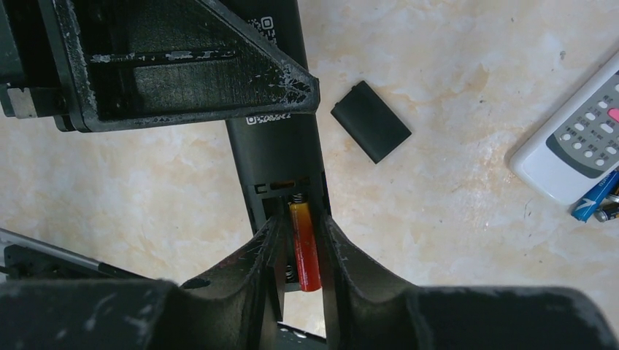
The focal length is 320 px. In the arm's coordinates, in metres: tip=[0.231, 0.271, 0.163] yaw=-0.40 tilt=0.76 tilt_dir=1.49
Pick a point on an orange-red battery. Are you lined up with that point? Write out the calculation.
Orange-red battery: pixel (305, 251)
Where the gripper would land if lowered straight down: (301, 220)
Gap right in the picture ~ 0.003 m
Gap up in the picture ~ -0.014 m
Picture right, in the arm's axes = (cos(yaw), sin(yaw)) = (cos(-0.40), sin(-0.40)) = (0.921, -0.389)
Picture up, in the arm's axes = (-sin(yaw), cos(yaw)) = (0.389, 0.921)
Move = gap right * picture right + gap up * picture up = 0.003 * (0.921, -0.389) + (-0.014) * (0.389, 0.921) = (-0.003, -0.014) m
Goal = tip + move = (0.231, 0.271) + (-0.003, -0.014) = (0.228, 0.257) m
Distance to move = sqrt((-0.003)**2 + (-0.014)**2) = 0.014 m
Lined up (within 0.02 m)? 0.014 < 0.02, so yes
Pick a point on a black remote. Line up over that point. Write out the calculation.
Black remote: pixel (274, 153)
Where the gripper would land if lowered straight down: (301, 220)
Gap right in the picture ~ -0.010 m
Gap up in the picture ~ 0.033 m
Picture right, in the arm's axes = (cos(yaw), sin(yaw)) = (cos(-0.40), sin(-0.40)) = (0.921, -0.389)
Picture up, in the arm's axes = (-sin(yaw), cos(yaw)) = (0.389, 0.921)
Move = gap right * picture right + gap up * picture up = -0.010 * (0.921, -0.389) + 0.033 * (0.389, 0.921) = (0.004, 0.034) m
Goal = tip + move = (0.231, 0.271) + (0.004, 0.034) = (0.235, 0.305) m
Distance to move = sqrt(0.004**2 + 0.034**2) = 0.034 m
Lined up before the move (within 0.02 m)? 0.034 >= 0.02, so no
